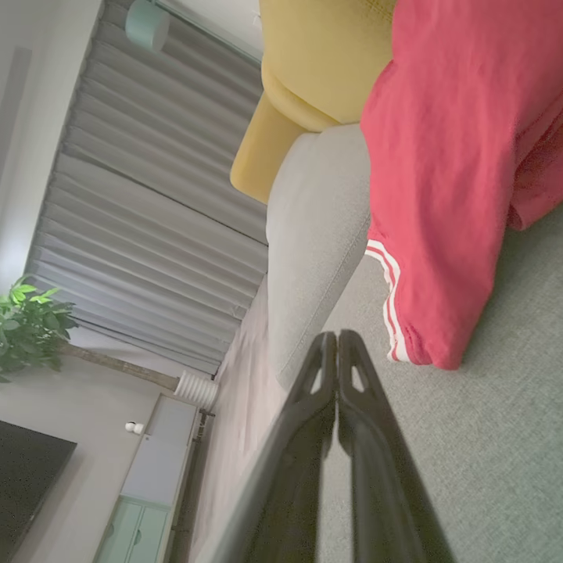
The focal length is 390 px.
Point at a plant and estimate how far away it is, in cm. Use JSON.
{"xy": [24, 323], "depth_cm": 305.6}
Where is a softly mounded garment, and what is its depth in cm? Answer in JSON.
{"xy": [518, 84], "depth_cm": 16.3}
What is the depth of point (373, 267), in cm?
39.5
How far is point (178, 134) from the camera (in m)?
3.453
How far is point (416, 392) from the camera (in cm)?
23.6
